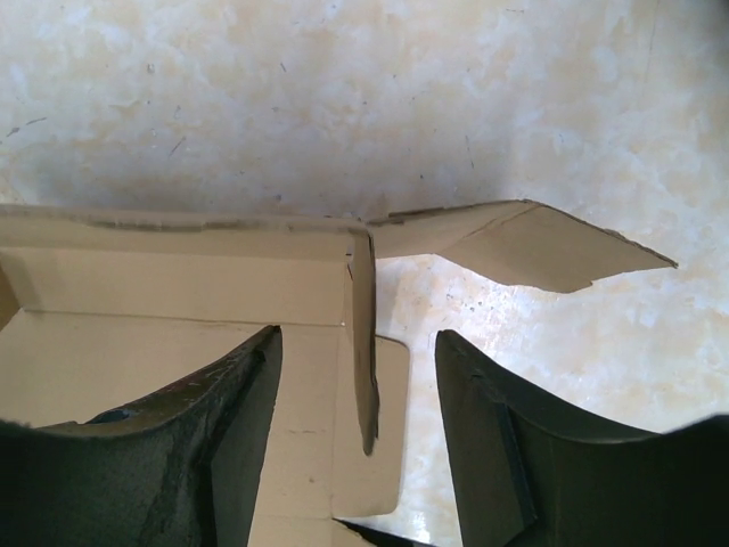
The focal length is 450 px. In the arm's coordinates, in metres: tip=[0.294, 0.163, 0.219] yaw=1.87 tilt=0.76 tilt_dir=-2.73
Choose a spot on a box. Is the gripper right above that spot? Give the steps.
Box: pixel (120, 302)
Going straight down, the gripper lands at: (382, 272)
Error right in the picture: about -0.197 m
Error up in the picture: about -0.024 m
Picture right, in the arm's axes = (cos(yaw), sin(yaw)) = (cos(1.87), sin(1.87)) = (-0.295, 0.956)
Picture up, in the arm's axes = (-sin(yaw), cos(yaw)) = (-0.956, -0.295)
Move = error right * picture right + error up * picture up = -0.197 * (-0.295, 0.956) + (-0.024) * (-0.956, -0.295) = (0.081, -0.181) m
Goal = tip + move = (0.294, 0.163) + (0.081, -0.181) = (0.375, -0.018) m
Distance to move = sqrt(0.081^2 + (-0.181)^2) = 0.198 m
Lined up (within 0.02 m)? 0.198 >= 0.02, so no
